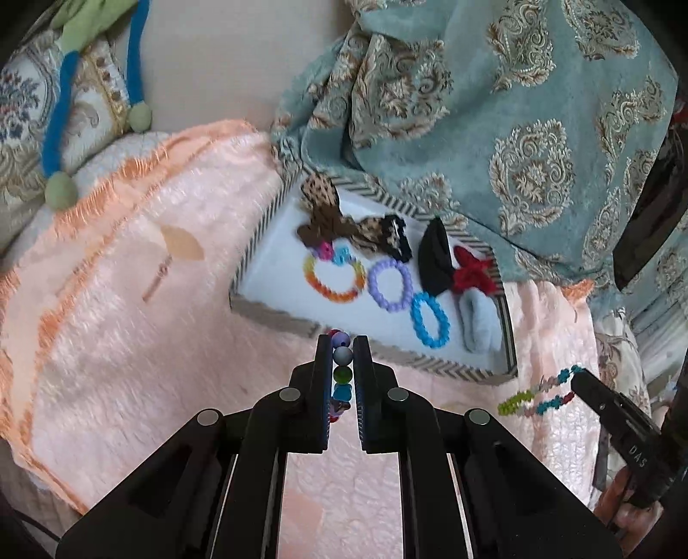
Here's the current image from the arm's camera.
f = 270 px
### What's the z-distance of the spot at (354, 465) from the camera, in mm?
183mm.

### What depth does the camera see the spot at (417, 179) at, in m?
0.413m.

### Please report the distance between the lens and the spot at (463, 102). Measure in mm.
312mm.

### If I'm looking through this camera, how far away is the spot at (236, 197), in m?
0.326m.

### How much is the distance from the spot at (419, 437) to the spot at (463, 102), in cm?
44.3cm.

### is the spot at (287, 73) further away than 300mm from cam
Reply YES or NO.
YES.

